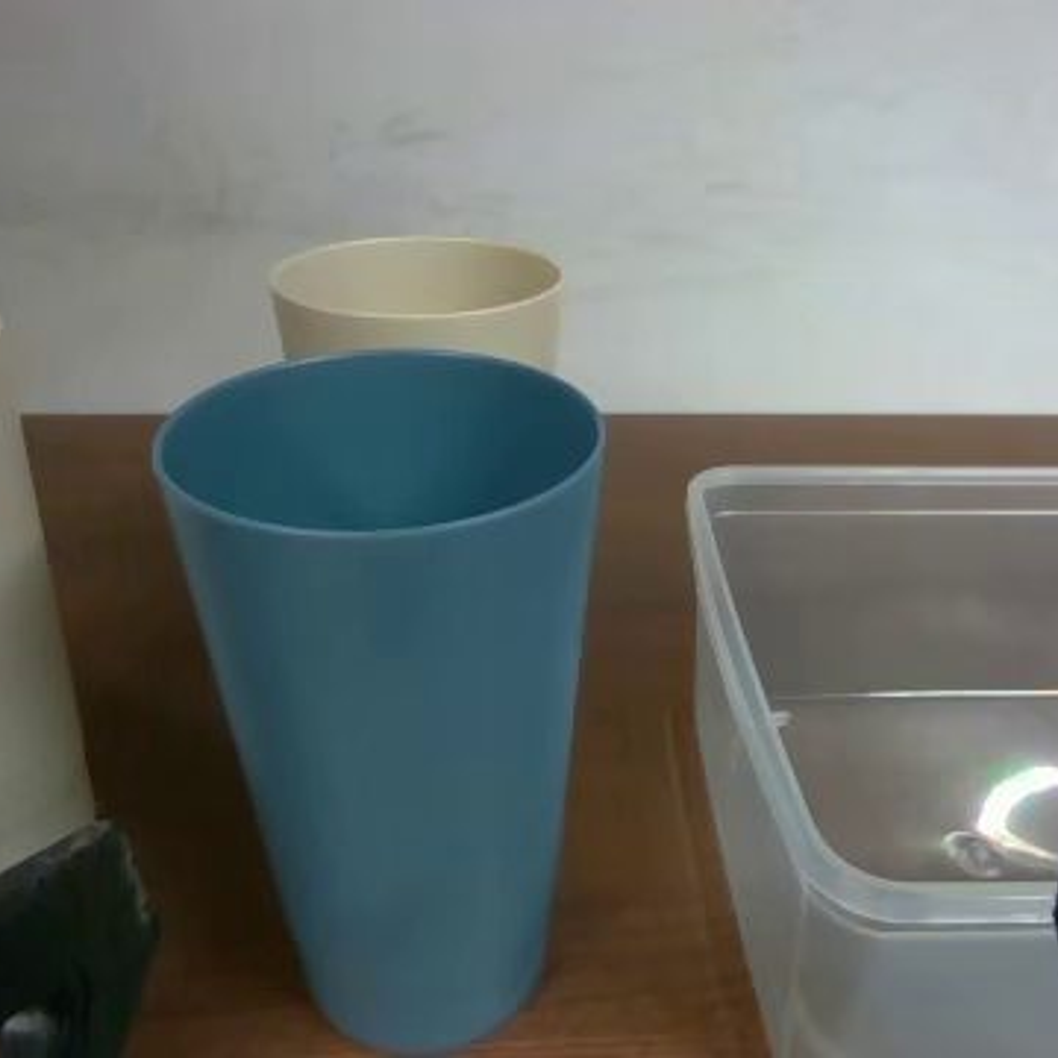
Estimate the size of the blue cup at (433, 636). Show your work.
True span ≈ 17.6 cm
Opposite edges: (352, 353), (533, 986)
Apparent span = sqrt((533 - 352)^2 + (986 - 353)^2) = 658 px
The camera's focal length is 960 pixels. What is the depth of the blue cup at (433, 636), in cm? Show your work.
Depth = focal length * true span / apparent span = 960 * 17.6 / 658 = 25.7 cm
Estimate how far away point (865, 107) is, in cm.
56.2
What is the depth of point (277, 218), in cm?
55.8
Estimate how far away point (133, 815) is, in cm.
32.0
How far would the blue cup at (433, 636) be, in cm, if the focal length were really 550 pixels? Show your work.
Depth = focal length * true span / apparent span = 550 * 17.6 / 658 = 14.7 cm
